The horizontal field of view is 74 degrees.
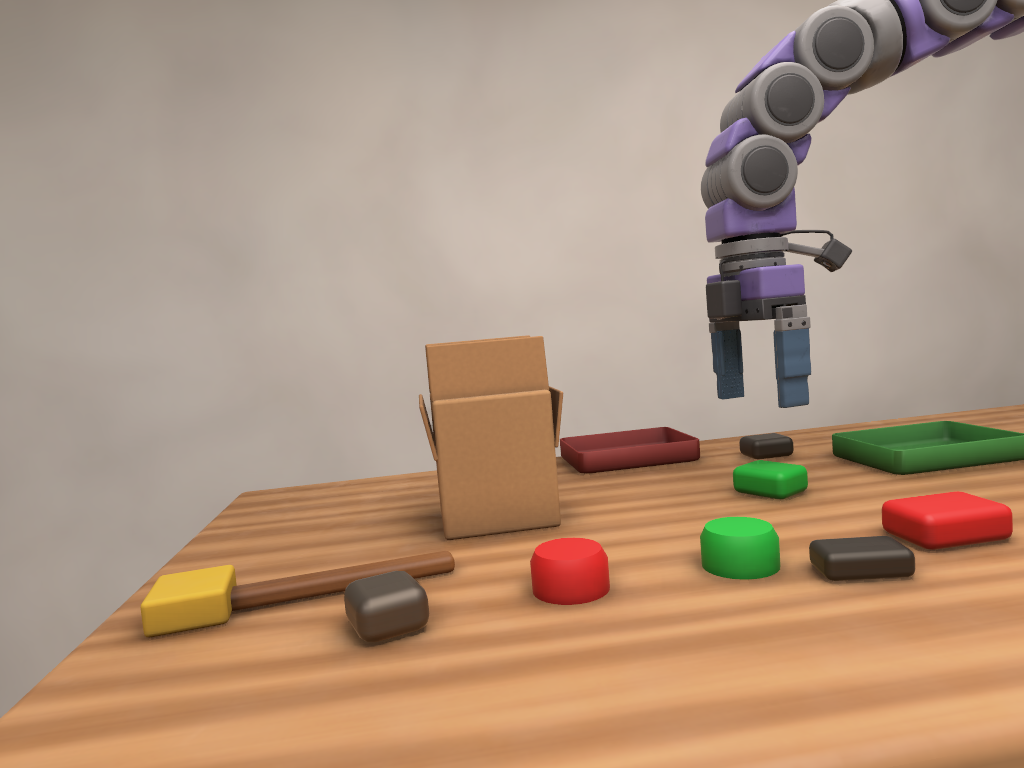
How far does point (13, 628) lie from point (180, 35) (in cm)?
113.7

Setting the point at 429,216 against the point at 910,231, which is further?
the point at 910,231

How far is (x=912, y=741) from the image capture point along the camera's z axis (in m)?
0.297

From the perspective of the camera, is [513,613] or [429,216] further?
[429,216]

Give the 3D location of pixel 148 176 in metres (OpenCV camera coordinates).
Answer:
(-0.664, -0.379, 1.242)

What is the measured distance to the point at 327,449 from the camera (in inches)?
52.18

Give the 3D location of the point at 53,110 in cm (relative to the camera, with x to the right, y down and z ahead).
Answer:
(-81.7, -48.7, 121.2)

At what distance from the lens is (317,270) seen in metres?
1.297

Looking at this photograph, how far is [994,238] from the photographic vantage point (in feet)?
4.890

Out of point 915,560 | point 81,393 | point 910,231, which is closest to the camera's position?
point 915,560

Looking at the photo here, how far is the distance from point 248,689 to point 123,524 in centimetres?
107.2

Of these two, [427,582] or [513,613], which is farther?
[427,582]

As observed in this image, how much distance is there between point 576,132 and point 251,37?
2.062 ft

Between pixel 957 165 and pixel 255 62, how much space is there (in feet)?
4.762

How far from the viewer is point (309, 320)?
4.271 ft

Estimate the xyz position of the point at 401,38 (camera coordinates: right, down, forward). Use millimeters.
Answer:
(-209, -652, 1285)

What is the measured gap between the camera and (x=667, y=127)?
137.0cm

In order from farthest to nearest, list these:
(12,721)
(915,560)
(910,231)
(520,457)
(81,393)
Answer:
(910,231), (81,393), (520,457), (915,560), (12,721)

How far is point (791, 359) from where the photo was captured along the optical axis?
0.638 metres

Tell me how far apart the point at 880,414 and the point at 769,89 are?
1077 mm

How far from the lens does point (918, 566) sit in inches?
18.88

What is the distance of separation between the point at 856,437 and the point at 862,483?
14.8 cm

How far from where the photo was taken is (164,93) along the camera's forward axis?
123.5 centimetres
